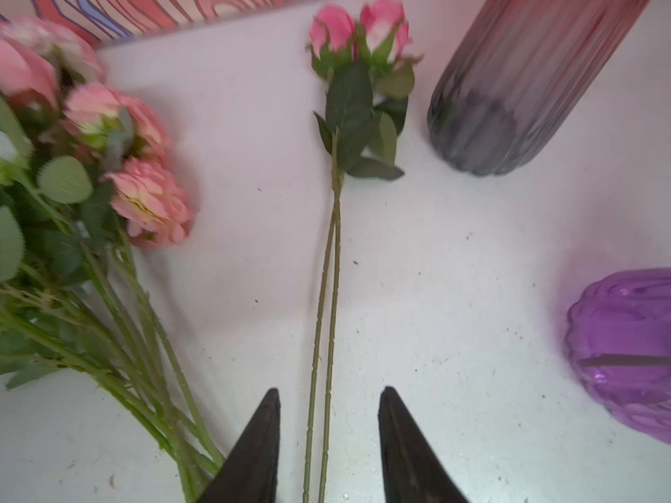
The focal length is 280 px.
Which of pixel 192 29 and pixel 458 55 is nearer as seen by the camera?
pixel 458 55

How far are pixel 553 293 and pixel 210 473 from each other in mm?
295

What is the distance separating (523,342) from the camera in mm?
230

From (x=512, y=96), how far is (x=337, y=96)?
13.6cm

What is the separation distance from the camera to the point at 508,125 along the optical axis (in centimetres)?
20.8

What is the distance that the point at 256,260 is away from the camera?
249 mm

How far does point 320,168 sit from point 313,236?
6.6 cm

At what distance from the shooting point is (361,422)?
217 millimetres

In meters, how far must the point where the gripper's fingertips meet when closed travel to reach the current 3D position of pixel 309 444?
0.15

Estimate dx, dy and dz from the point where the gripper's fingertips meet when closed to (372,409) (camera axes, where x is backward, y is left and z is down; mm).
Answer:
(-124, -32, 64)

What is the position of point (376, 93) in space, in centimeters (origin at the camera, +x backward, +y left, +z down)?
(-27.3, -4.0, -14.4)

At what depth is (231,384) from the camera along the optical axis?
22.4cm

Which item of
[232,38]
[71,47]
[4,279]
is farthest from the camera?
[232,38]

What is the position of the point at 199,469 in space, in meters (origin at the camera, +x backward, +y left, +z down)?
(-0.197, 0.096, 0.143)

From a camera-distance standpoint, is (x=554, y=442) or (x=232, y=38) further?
(x=232, y=38)

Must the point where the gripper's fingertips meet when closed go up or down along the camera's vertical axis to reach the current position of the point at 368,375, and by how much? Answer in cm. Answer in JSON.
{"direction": "down", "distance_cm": 4.2}

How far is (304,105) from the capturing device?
29.3 centimetres

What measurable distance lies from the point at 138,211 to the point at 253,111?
0.15 meters

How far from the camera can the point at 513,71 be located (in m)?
0.18

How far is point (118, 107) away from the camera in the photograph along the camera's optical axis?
0.704ft

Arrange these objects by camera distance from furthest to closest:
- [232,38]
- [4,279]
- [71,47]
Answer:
1. [232,38]
2. [71,47]
3. [4,279]

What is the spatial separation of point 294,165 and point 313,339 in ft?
0.51

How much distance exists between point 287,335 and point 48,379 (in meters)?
0.20

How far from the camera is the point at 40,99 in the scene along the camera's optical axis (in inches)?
7.64

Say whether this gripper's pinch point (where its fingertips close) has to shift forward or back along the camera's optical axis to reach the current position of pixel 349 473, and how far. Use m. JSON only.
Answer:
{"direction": "forward", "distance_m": 0.114}

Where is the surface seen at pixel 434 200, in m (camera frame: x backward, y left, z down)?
(-0.263, -0.091, -0.045)

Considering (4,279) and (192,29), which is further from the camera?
(192,29)
